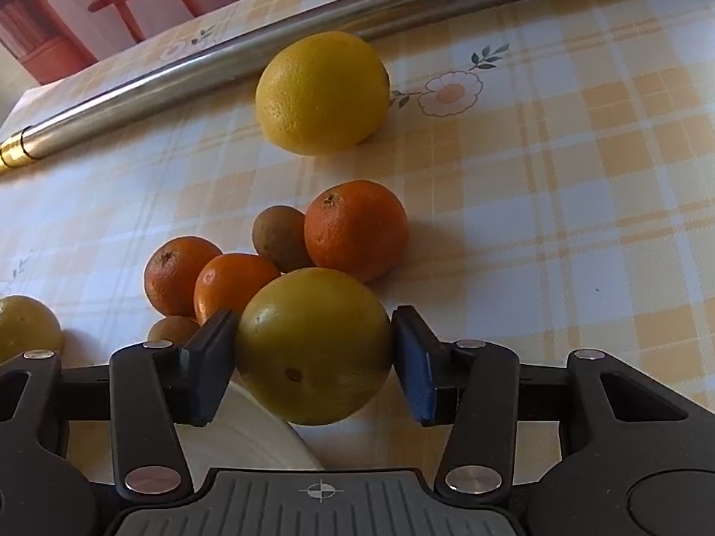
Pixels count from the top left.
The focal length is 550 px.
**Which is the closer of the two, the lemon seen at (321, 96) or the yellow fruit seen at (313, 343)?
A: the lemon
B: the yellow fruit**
B

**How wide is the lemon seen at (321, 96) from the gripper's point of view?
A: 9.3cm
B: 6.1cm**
B

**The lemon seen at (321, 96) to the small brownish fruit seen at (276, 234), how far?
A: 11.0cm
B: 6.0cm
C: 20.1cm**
B

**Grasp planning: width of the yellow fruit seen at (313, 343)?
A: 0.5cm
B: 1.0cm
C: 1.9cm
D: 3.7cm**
D

